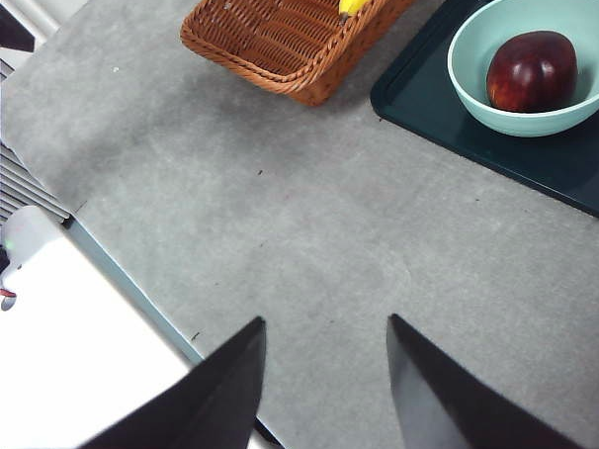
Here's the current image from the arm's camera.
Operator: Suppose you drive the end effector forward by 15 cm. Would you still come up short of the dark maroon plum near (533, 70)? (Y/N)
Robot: Y
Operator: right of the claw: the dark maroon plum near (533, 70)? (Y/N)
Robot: Y
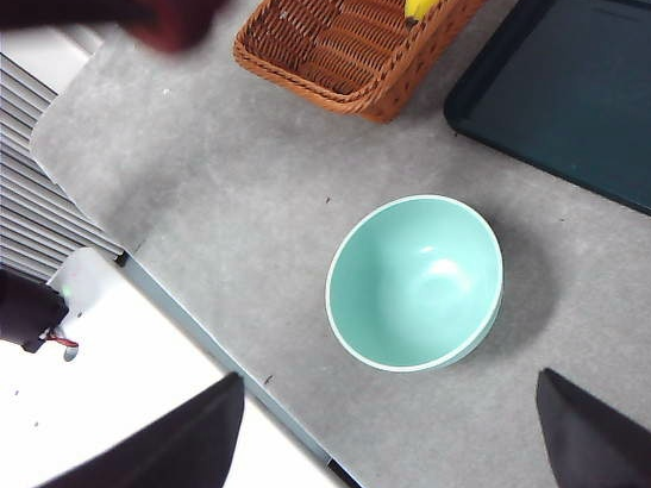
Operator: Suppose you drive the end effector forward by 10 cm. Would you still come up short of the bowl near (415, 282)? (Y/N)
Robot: Y
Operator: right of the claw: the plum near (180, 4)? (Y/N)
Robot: N
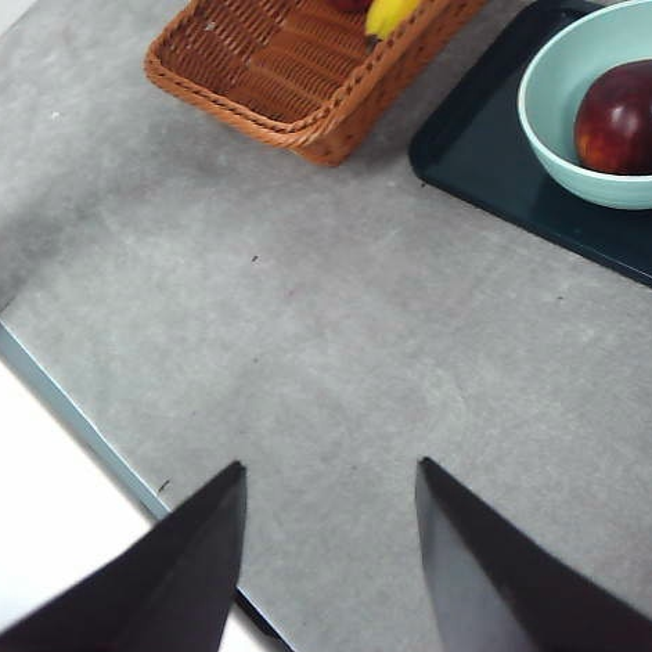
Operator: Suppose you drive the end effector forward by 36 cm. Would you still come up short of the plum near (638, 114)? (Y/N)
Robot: N
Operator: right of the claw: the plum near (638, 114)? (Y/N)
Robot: Y
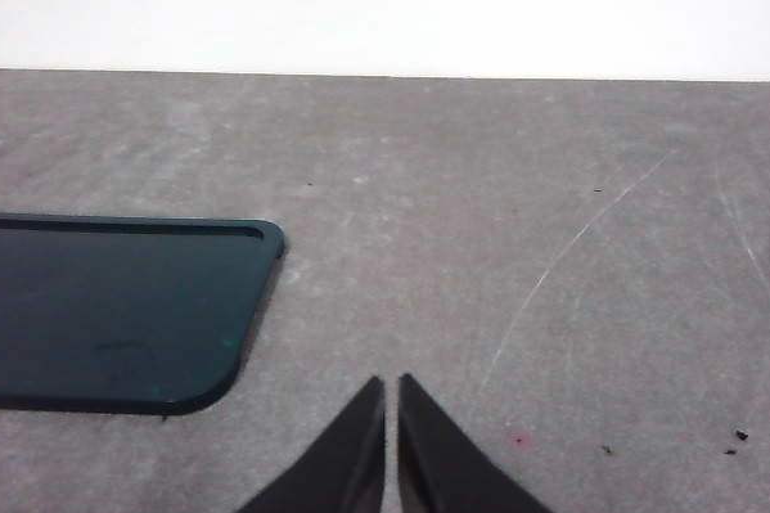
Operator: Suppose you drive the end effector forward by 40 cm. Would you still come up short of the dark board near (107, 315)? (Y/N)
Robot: N
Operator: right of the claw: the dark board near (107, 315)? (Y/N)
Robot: N
